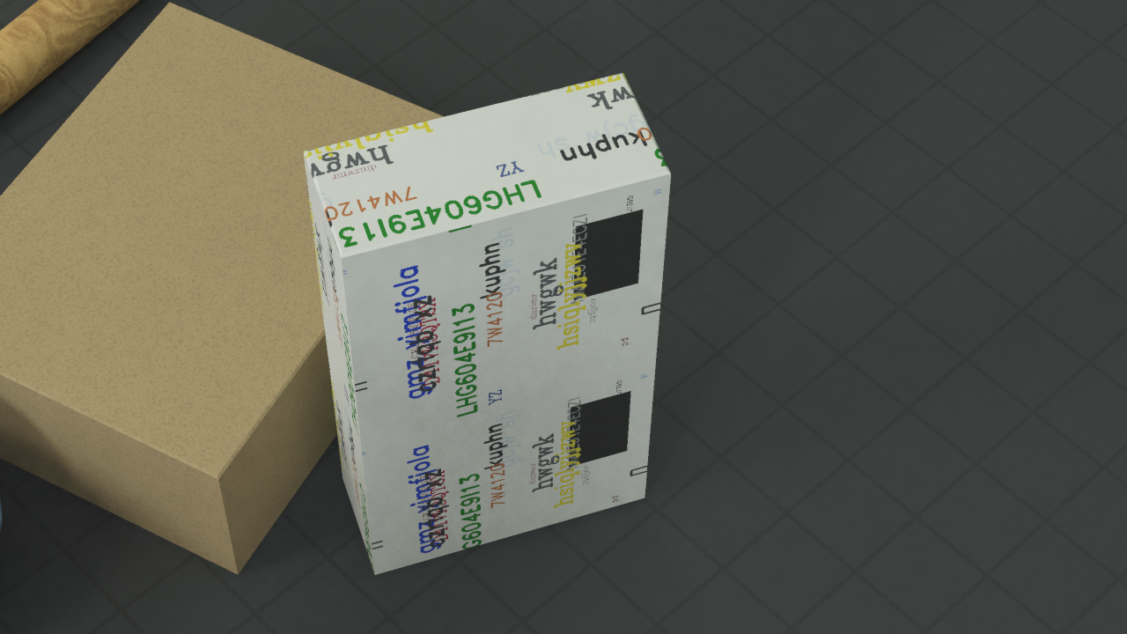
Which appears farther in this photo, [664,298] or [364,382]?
[664,298]

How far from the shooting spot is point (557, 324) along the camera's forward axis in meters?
0.687

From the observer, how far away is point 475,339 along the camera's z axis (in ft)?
2.229

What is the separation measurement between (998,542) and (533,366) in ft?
0.612

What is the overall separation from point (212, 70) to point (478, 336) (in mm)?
196

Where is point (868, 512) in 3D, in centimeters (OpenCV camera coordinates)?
(10.4, 6.7, 78.7)

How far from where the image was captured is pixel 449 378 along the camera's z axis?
691 mm

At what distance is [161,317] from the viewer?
2.477 feet

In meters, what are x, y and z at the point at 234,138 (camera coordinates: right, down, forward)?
(-0.115, -0.062, 0.800)

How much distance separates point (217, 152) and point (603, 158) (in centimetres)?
19.8

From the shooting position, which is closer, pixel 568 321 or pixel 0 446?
pixel 568 321

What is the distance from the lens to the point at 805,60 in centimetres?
90.9

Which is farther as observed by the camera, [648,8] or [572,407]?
[648,8]

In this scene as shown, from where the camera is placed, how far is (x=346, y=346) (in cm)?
67.2

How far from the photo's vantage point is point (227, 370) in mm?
743

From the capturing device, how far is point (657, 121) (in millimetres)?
889

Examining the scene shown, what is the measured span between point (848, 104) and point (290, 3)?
227 millimetres
